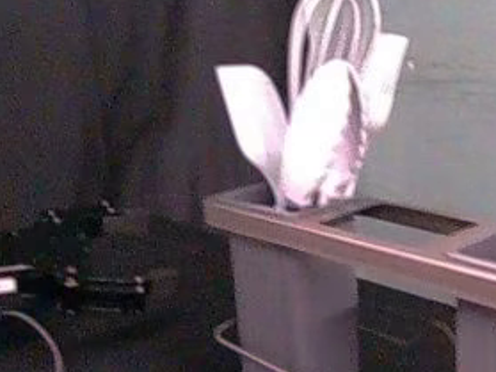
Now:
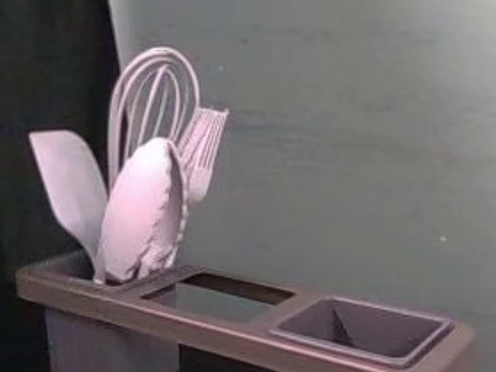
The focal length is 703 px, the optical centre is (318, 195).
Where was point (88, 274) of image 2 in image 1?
[269, 203]
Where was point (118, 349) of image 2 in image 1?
[297, 275]
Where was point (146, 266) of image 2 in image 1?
[325, 193]
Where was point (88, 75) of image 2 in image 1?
[276, 34]
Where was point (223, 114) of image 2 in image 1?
[404, 40]
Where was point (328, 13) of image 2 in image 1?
out of view
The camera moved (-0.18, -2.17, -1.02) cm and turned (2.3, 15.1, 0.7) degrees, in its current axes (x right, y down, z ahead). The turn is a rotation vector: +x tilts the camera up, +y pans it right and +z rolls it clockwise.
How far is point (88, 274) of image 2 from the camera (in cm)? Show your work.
Match in image 1: (269, 203)
Lens distortion: small
With the camera's turn undone = (269, 203) rotated by (-2.3, -15.1, -0.7) degrees = (75, 234)
Parallax in y = 234 - 274 = -40 px
Pixels from centre = 234 - 195 = 39 px
Depth = (focal length × move down - pixels from centre × move ahead) / parallax = (703 × (-2.17) - 39 × (-1.02)) / (-40) = (-1525.51 - (-39.78)) / (-40) = -1485.73 / (-40) = 37.1 cm
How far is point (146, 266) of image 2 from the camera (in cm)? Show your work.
Match in image 1: (325, 193)
Lens distortion: small
With the camera's turn undone = (325, 193) rotated by (-2.3, -15.1, -0.7) degrees = (136, 223)
Parallax in y = 223 - 266 = -43 px
Pixels from centre = 223 - 195 = 28 px
Depth = (focal length × move down - pixels from centre × move ahead) / parallax = (703 × (-2.17) - 28 × (-1.02)) / (-43) = (-1525.51 - (-28.56)) / (-43) = -1496.95 / (-43) = 34.8 cm
